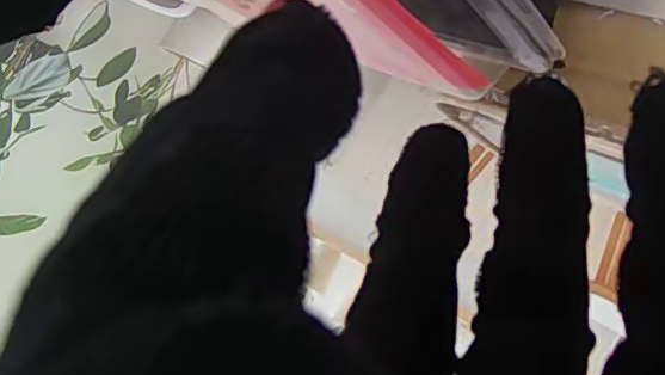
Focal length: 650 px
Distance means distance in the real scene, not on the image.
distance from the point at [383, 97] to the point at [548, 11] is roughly 44.0 cm
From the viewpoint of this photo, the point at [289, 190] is 7.9 cm away.
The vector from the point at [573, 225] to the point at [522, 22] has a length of 7.9 cm.
